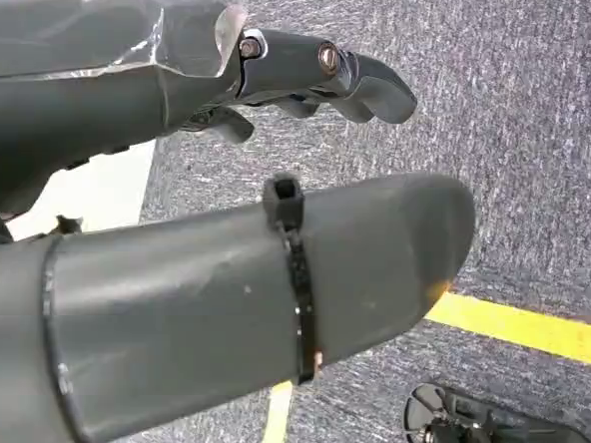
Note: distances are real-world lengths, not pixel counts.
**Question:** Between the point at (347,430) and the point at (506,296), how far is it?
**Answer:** 308 mm

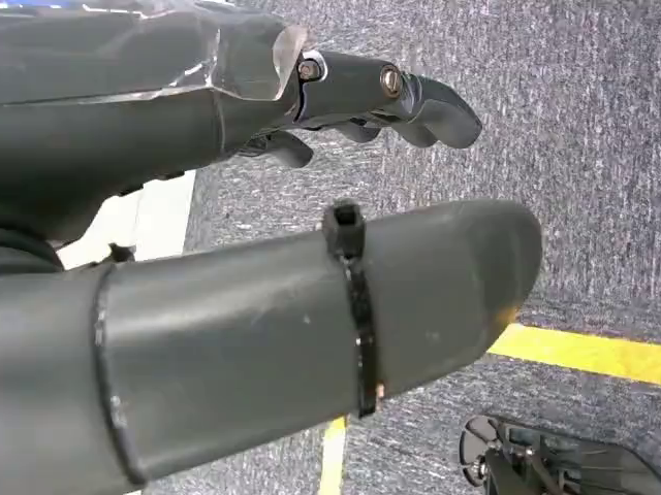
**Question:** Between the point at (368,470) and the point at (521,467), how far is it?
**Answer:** 272 mm

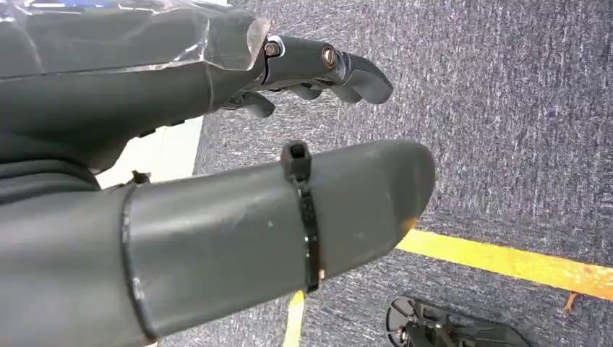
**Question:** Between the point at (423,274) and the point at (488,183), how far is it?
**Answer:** 193 mm

